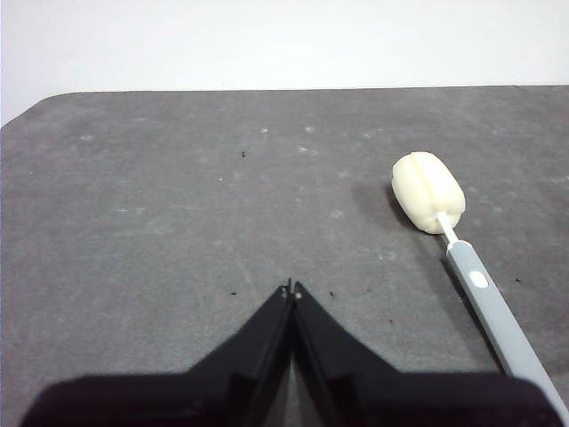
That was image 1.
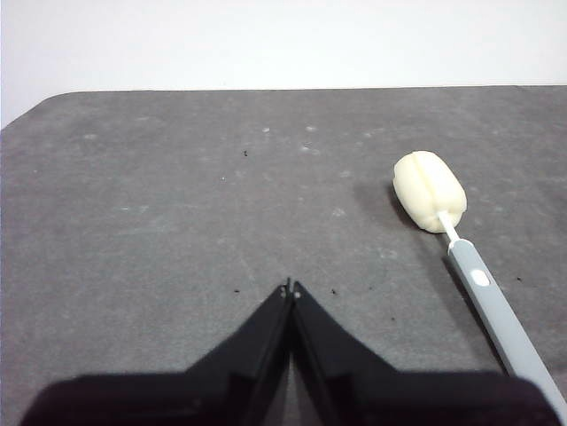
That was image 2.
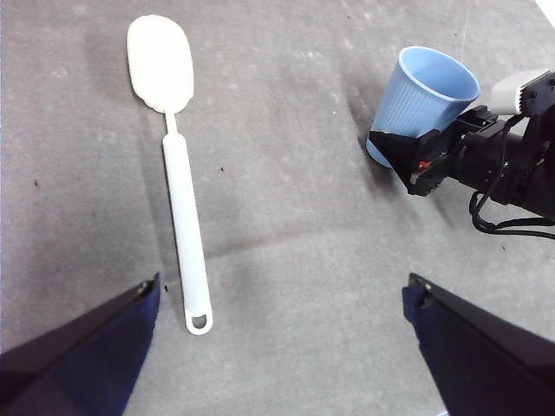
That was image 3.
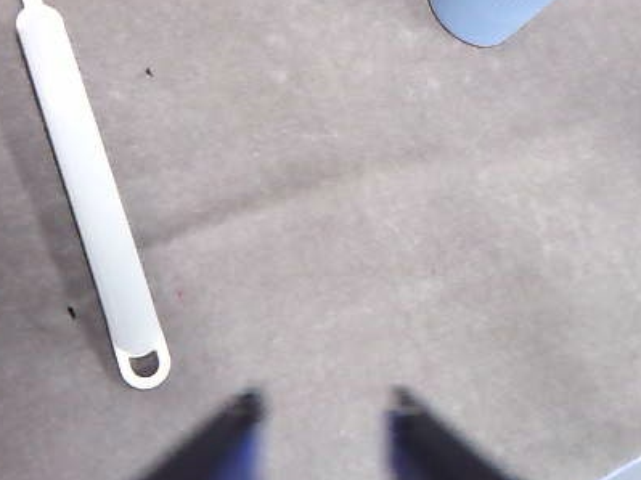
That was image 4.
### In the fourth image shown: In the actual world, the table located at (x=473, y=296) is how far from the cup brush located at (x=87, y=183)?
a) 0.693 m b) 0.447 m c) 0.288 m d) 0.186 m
d)

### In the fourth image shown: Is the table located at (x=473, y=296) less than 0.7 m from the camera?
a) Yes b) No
a)

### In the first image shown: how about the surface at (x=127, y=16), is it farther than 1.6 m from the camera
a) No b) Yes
a)

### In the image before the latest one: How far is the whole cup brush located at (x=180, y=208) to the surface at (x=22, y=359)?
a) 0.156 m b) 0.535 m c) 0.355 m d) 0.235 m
d)

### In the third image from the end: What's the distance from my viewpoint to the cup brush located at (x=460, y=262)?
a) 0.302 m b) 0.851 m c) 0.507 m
a)

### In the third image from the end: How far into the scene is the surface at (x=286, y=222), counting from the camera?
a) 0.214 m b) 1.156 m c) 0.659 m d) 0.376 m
d)

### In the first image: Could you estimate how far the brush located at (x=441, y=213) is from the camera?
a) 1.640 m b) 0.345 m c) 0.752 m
b)

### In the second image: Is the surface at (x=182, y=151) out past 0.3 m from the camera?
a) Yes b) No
a)

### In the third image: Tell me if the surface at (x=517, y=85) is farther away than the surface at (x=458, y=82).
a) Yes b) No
b)

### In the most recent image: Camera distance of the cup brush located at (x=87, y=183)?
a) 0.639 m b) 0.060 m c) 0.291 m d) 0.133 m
c)

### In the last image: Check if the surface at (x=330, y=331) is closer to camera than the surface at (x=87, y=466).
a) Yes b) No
b)

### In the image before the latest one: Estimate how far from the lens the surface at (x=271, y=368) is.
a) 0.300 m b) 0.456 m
a)

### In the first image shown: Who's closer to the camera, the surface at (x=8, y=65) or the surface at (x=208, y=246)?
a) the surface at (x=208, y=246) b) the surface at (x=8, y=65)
a)

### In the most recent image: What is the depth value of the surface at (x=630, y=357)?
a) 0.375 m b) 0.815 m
a)

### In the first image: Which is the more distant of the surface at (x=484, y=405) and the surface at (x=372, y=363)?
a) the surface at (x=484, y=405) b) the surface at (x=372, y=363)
b)

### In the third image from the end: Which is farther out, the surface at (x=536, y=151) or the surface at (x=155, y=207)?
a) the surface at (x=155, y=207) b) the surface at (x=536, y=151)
b)

